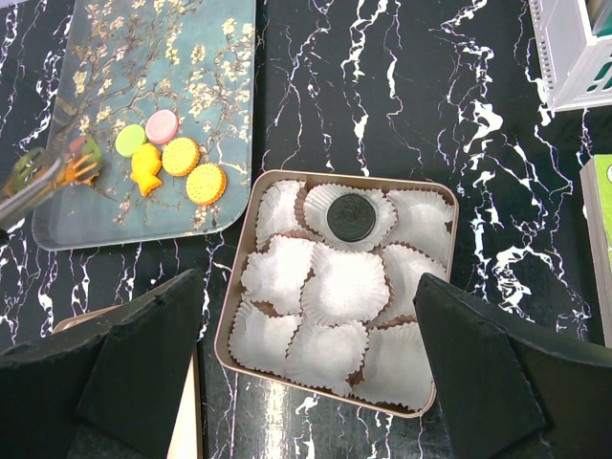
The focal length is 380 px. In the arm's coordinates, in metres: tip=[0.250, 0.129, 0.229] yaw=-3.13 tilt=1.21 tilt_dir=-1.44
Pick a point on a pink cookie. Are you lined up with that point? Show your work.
Pink cookie: pixel (163, 124)
Going straight down, the gripper lands at: (376, 322)
Gap right in the picture ~ -0.248 m
Gap up in the picture ~ 0.247 m
Picture right, in the arm's axes = (cos(yaw), sin(yaw)) = (cos(-3.13), sin(-3.13)) = (-1.000, -0.012)
Picture up, in the arm's axes = (-sin(yaw), cos(yaw)) = (0.012, -1.000)
Move = gap right * picture right + gap up * picture up = -0.248 * (-1.000, -0.012) + 0.247 * (0.012, -1.000) = (0.251, -0.244) m
New position = tip + move = (0.250, 0.129) + (0.251, -0.244) = (0.501, -0.115) m
Distance to move = sqrt(0.251**2 + (-0.244)**2) = 0.350 m
Lined up (within 0.02 m)? 0.350 >= 0.02, so no
